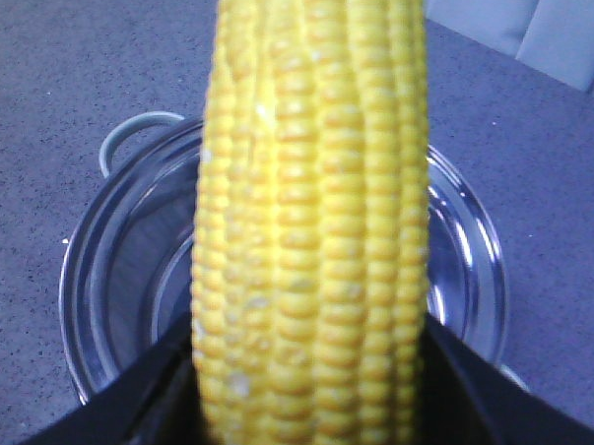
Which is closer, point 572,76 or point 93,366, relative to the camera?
point 93,366

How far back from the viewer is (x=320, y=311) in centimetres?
8.0

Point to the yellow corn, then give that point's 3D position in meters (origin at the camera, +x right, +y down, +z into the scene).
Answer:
(311, 214), at (0.002, -0.001, 0.081)

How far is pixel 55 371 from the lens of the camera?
365 mm

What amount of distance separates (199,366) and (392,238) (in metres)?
0.04

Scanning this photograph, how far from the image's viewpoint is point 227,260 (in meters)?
0.09

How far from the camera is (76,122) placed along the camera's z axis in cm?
49.3

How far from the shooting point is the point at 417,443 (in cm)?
6.6

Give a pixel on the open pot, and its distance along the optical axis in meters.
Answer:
[109, 273], 0.273 meters

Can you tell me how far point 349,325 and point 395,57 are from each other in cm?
4.8

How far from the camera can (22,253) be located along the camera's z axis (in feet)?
1.36

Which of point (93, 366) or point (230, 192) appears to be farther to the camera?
point (93, 366)

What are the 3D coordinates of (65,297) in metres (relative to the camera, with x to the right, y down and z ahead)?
(-0.120, 0.039, 0.253)

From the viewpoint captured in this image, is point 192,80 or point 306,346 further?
point 192,80

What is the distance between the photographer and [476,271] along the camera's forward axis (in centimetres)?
26.2

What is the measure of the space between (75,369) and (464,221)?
0.22 meters

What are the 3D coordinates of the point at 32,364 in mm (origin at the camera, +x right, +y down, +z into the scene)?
(-199, 107, 368)

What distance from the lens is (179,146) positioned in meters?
0.31

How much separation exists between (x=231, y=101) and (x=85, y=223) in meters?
0.21
